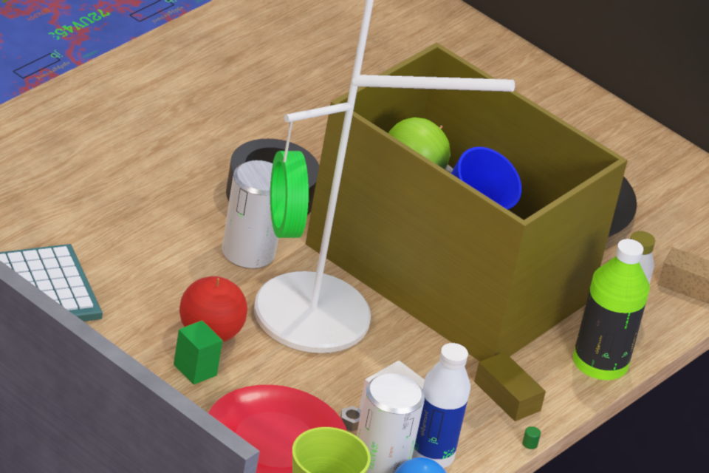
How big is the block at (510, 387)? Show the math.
Real size: about 8.8 cm
Edge pixels: (483, 360), (536, 412)
Size in pixels = sqrt((536 - 483)^2 + (412 - 360)^2) = 74 px
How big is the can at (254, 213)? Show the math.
Real size: about 13.4 cm
Edge pixels: (246, 268), (262, 161)
Size in pixels = sqrt((262 - 246)^2 + (268 - 161)^2) = 108 px
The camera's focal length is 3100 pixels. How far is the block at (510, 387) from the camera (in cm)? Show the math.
Distance = focal length * real size / size in pixels = 3100 * 8.8 / 74 = 368.6 cm
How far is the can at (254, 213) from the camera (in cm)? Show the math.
Distance = focal length * real size / size in pixels = 3100 * 13.4 / 108 = 384.6 cm
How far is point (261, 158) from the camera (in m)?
3.905
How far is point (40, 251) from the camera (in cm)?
372.0
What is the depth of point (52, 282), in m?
3.682
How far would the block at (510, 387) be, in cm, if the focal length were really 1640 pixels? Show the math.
Distance = focal length * real size / size in pixels = 1640 * 8.8 / 74 = 195.0 cm
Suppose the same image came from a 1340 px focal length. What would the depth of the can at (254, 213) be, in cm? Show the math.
Distance = focal length * real size / size in pixels = 1340 * 13.4 / 108 = 166.3 cm
